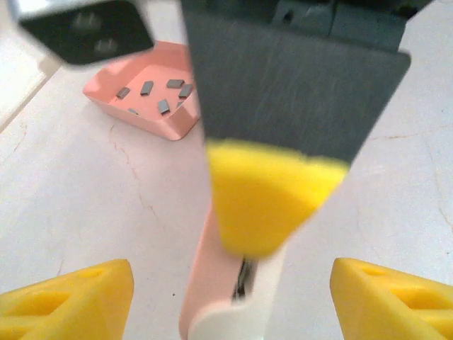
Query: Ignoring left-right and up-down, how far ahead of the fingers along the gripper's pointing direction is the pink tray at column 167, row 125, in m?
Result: Around 0.237 m
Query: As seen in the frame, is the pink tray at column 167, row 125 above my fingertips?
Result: Yes
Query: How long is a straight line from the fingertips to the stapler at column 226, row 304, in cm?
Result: Around 1.0 cm
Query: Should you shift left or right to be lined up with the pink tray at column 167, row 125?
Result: Left
